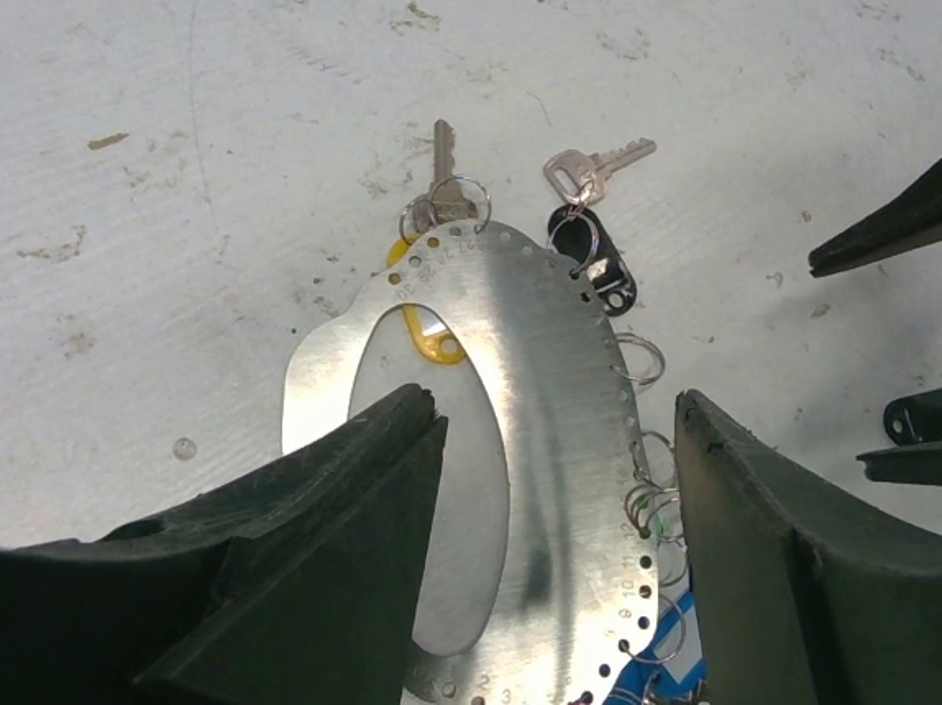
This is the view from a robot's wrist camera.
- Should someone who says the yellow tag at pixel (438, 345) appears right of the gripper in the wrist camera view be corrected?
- Yes
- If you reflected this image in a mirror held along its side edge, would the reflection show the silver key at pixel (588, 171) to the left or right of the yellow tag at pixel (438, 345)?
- Left
